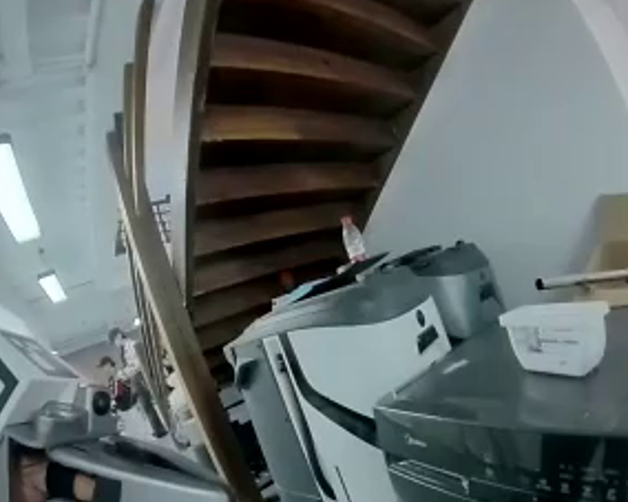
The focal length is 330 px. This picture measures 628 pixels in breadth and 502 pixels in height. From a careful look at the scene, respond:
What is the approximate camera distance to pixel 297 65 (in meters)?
1.337

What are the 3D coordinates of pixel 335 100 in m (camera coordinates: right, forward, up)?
(0.096, 1.625, 0.723)

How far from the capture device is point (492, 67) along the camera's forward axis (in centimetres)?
153.7

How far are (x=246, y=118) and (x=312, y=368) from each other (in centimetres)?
105.2

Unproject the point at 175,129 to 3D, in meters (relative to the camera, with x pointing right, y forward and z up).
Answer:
(-0.522, 1.277, 0.485)

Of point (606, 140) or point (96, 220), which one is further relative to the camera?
point (96, 220)

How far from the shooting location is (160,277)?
1.664 m

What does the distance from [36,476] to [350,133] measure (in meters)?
1.816

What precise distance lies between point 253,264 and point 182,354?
0.664 meters

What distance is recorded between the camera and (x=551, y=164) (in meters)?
1.428

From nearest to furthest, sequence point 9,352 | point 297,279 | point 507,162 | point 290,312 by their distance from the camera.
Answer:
point 9,352 → point 290,312 → point 507,162 → point 297,279

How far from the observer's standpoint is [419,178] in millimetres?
1948

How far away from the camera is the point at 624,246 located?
1103 millimetres

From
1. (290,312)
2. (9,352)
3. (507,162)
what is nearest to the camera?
(9,352)

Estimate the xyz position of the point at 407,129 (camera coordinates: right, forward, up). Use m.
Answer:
(0.523, 1.921, 0.709)

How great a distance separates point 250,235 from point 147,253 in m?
0.547

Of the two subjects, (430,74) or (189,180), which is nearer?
(189,180)

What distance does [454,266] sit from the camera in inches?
54.72

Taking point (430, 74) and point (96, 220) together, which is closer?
point (430, 74)

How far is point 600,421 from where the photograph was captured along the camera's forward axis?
26.8 centimetres

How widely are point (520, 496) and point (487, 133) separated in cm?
170.9

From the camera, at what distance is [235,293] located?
6.736 feet

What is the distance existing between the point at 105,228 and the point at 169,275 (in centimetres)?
210.2
